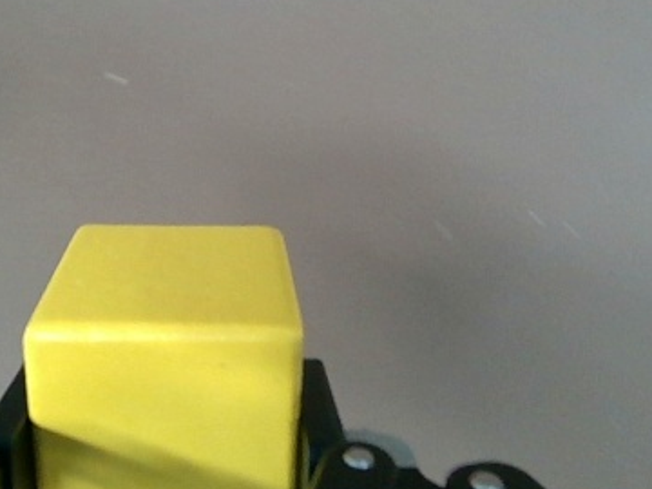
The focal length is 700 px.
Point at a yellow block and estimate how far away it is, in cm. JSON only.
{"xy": [162, 337], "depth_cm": 13.0}
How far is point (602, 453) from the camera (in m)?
0.45
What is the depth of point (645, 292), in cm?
42.1
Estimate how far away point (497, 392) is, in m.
0.45
